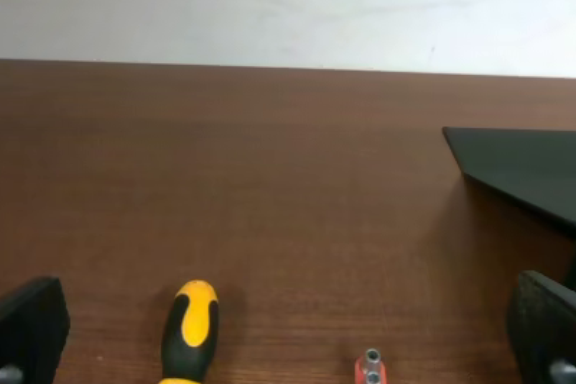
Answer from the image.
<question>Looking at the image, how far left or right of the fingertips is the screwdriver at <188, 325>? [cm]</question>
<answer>left: 5.4</answer>
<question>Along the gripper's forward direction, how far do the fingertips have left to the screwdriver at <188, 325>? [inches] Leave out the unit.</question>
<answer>4.2</answer>
